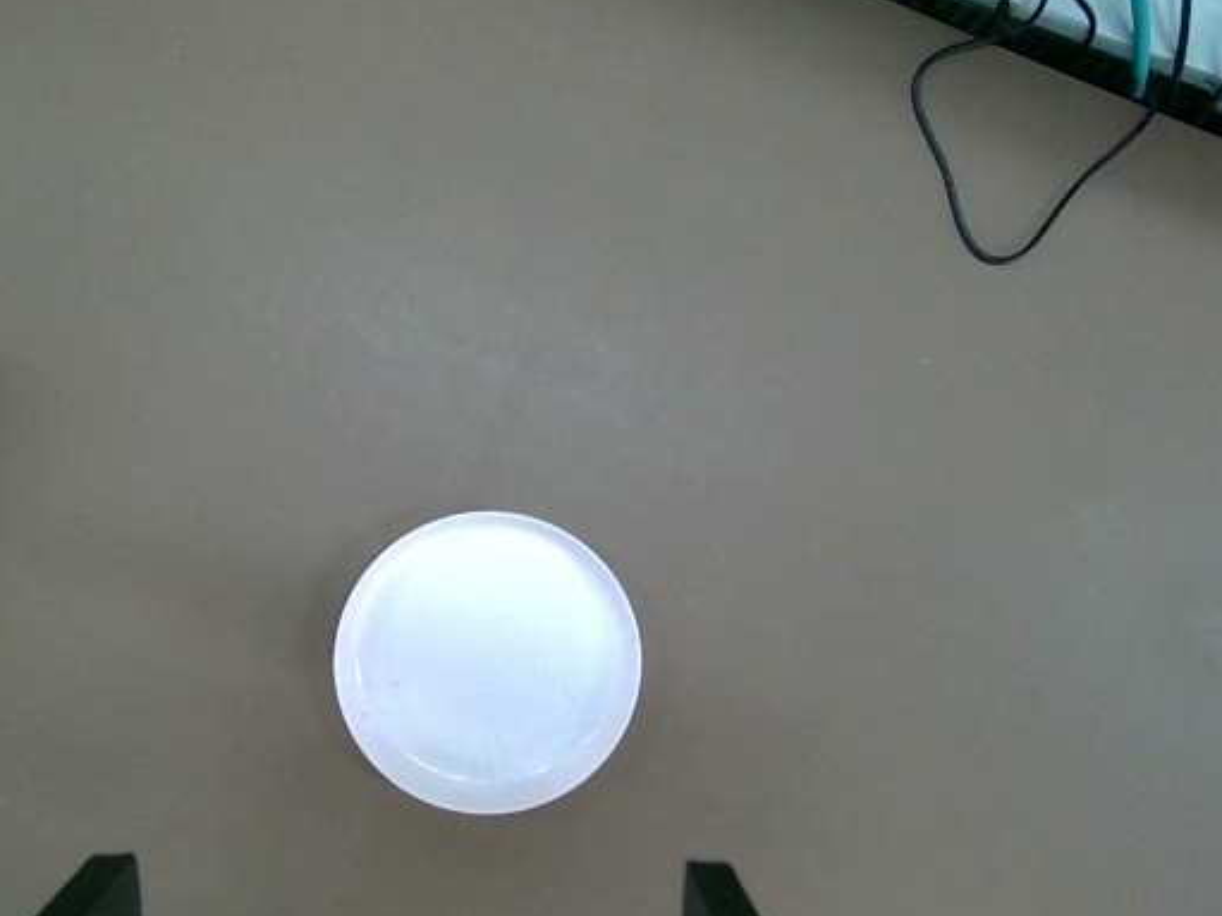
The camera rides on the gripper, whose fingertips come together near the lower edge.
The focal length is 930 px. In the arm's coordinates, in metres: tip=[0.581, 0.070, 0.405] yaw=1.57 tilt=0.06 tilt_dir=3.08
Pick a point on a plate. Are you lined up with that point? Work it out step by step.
Plate: pixel (489, 637)
Spot straight below the gripper: (455, 606)
Error right in the image ≈ 0.020 m
Error up in the image ≈ -0.020 m
Image right, in the arm's axes = (cos(yaw), sin(yaw)) = (cos(1.57), sin(1.57)) = (0.001, 1.000)
Image up, in the arm's axes = (-sin(yaw), cos(yaw)) = (-1.000, 0.001)
Move = error right × image right + error up × image up = 0.020 × (0.001, 1.000) + (-0.020) × (-1.000, 0.001) = (0.020, 0.020) m
New position = tip + move = (0.581, 0.070) + (0.020, 0.020) = (0.601, 0.090) m
Distance to move = √(0.020² + 0.020²) = 0.028 m
Lined up (within 0.02 m)? 0.028 ≥ 0.02, so no
